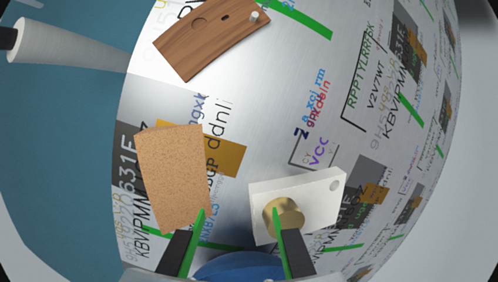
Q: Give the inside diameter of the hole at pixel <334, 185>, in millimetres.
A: 17 millimeters.
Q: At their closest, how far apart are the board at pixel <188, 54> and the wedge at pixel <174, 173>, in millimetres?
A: 43 millimeters.
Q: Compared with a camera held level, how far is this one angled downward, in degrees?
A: 71°.
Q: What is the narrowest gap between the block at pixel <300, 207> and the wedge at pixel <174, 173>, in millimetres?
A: 49 millimeters.
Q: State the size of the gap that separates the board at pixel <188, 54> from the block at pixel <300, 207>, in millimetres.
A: 137 millimeters.
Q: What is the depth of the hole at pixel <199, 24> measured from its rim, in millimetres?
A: 3 millimeters.
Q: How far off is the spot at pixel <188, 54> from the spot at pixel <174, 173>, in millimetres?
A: 123 millimeters.
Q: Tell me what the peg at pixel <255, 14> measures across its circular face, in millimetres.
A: 7 millimeters.
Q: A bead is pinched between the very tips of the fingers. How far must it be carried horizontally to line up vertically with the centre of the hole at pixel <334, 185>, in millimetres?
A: 133 millimeters.
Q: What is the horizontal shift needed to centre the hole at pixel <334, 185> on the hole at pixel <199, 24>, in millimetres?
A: 249 millimeters.
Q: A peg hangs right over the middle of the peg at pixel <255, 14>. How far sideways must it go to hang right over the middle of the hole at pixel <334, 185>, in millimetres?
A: 223 millimeters.
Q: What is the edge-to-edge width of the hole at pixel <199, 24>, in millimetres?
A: 17 millimeters.
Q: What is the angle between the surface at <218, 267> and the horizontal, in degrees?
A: 79°.
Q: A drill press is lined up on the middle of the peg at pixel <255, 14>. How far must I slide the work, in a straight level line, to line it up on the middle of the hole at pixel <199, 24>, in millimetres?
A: 55 millimeters.
